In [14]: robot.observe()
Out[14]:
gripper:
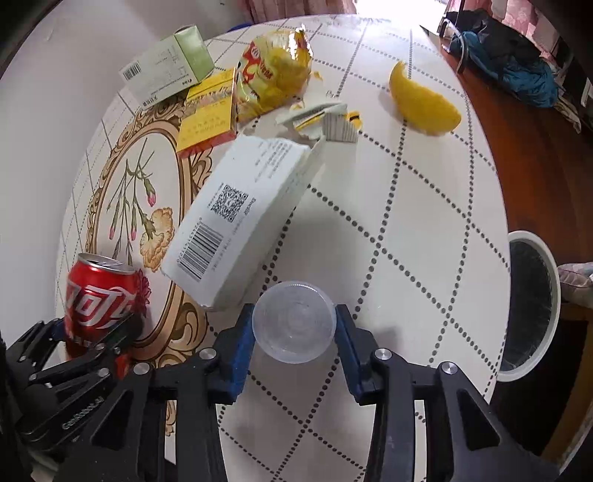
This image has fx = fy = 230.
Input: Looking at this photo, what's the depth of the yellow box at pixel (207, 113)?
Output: about 14.8 centimetres
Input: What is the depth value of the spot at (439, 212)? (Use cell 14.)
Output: about 10.8 centimetres
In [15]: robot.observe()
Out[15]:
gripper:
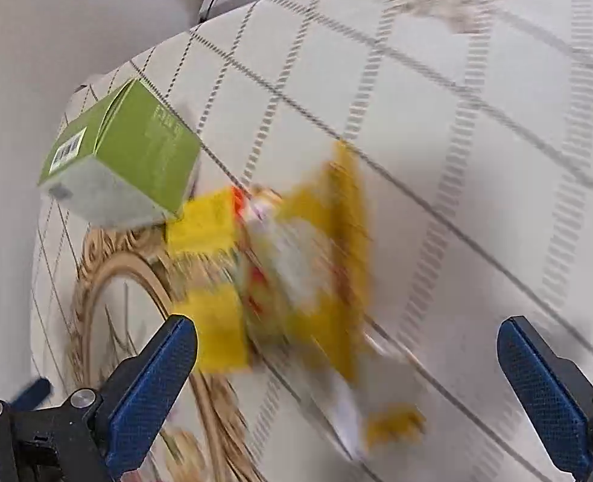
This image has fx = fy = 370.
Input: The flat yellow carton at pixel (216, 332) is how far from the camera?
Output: about 19.6 centimetres
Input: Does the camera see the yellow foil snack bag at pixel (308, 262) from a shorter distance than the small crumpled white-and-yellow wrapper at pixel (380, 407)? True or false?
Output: true
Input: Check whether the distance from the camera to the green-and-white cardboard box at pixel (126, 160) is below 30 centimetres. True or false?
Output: true
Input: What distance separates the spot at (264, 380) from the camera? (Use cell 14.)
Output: about 11.2 centimetres
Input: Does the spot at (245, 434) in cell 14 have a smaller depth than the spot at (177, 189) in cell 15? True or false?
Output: true
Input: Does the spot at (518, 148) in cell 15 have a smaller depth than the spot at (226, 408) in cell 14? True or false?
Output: false
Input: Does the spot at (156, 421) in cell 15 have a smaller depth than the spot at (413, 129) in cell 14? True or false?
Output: true
